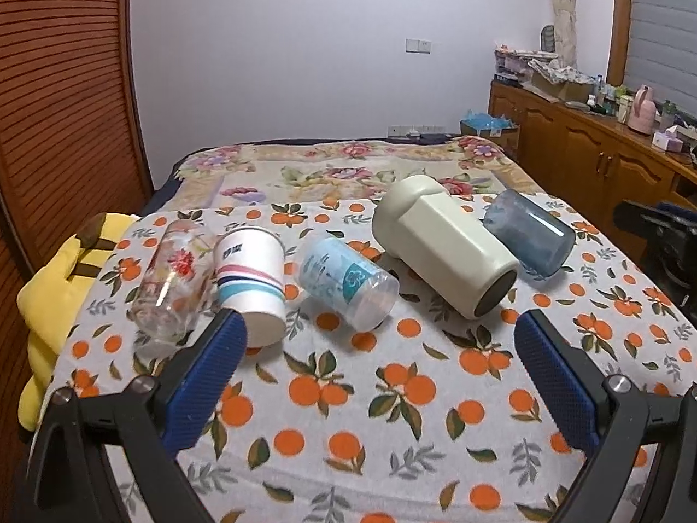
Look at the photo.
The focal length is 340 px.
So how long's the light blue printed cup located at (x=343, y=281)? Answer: 9.0cm
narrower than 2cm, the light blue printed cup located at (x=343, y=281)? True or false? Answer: false
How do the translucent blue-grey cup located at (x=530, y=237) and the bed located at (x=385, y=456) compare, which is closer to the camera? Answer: the bed
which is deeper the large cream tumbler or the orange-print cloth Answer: the large cream tumbler
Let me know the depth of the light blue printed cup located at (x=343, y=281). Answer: 25.5cm
